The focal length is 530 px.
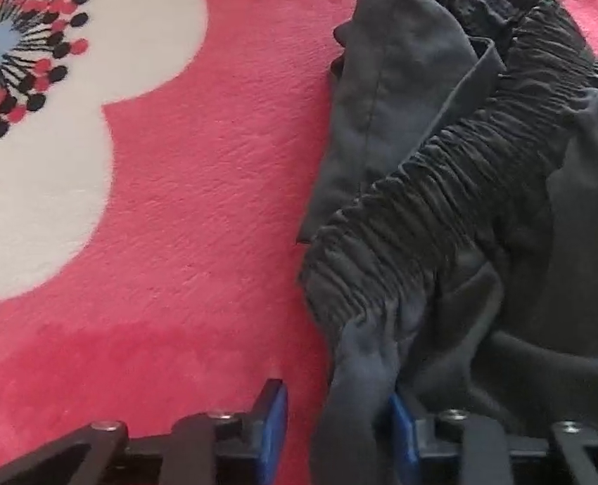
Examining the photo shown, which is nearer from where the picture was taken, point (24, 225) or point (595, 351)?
point (595, 351)

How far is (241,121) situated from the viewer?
0.724 feet

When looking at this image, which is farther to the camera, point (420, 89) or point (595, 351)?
point (420, 89)

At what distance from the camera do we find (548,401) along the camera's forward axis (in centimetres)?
14.8

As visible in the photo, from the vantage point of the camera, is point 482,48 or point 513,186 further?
point 482,48

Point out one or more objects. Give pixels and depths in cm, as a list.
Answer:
- pink flowered blanket (162,238): 19.4 cm

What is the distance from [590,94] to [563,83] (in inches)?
0.49

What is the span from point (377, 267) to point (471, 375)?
46 mm

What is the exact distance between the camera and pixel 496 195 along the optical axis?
17.2 cm

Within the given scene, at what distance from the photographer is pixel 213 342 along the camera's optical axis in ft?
0.59

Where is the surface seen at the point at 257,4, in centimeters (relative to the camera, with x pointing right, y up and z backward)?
(-2.3, 12.4, -25.4)

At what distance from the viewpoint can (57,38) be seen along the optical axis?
0.766 feet

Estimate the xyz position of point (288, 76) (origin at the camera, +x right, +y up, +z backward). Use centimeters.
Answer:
(-0.6, 7.7, -23.5)

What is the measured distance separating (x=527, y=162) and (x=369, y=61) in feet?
0.26

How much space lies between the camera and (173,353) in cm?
17.6

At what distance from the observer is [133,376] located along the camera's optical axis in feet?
0.56

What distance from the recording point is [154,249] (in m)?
0.19

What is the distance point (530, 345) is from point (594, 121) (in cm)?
9.2
